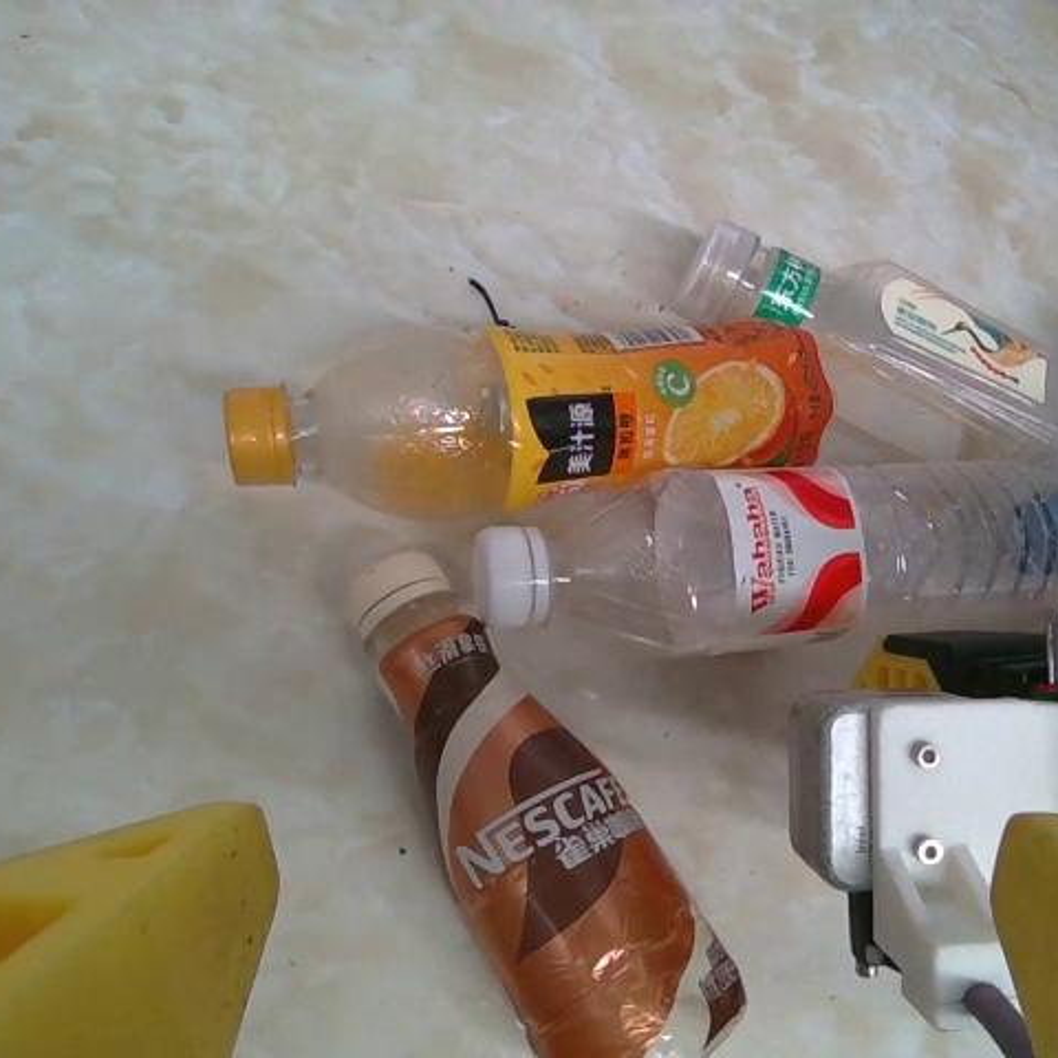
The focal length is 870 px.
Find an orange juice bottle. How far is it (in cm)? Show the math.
Location: (439, 424)
Opposite edges: (228, 428), (831, 412)
Size in pixels = sqrt((831 - 228)**2 + (428 - 412)**2) = 603 px
Real size ~ 19.9 cm
Depth = focal length * real size / size in pixels = 870 * 19.9 / 603 = 28.7 cm
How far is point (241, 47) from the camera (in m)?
0.362
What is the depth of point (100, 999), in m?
0.065
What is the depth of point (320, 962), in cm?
24.6
